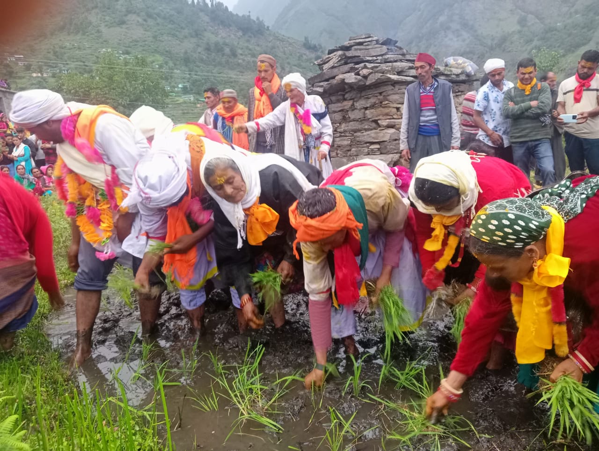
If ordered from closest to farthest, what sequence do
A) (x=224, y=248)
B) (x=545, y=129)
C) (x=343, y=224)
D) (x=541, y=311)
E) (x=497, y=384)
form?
1. (x=541, y=311)
2. (x=343, y=224)
3. (x=497, y=384)
4. (x=224, y=248)
5. (x=545, y=129)

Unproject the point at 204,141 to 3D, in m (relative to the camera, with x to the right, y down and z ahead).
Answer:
(-0.66, -0.58, 2.94)

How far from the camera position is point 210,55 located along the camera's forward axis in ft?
139

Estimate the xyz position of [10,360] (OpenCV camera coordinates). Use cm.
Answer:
(-196, 91, 286)

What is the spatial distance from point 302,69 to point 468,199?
42608mm

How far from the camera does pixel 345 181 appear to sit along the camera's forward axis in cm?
252

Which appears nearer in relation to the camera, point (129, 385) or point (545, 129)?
point (129, 385)

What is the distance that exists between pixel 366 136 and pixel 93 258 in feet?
22.7

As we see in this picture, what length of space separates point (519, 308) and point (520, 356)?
0.73ft

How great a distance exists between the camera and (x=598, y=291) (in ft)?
5.46

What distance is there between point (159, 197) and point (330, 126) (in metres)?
3.21

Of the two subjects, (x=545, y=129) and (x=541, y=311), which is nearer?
(x=541, y=311)

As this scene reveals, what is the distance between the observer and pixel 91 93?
25922mm

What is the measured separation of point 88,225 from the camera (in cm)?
300

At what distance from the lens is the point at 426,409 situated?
1.98m

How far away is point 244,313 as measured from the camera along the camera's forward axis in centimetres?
298

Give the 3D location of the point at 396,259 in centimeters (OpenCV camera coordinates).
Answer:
(61, 22, 266)

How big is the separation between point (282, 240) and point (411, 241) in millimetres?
909

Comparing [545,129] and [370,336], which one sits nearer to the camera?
[370,336]

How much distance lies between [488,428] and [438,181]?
1.28 metres

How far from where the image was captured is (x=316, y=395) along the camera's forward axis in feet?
8.26

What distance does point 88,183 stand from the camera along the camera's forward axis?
2.97 metres

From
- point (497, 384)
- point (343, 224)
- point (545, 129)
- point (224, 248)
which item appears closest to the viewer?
point (343, 224)
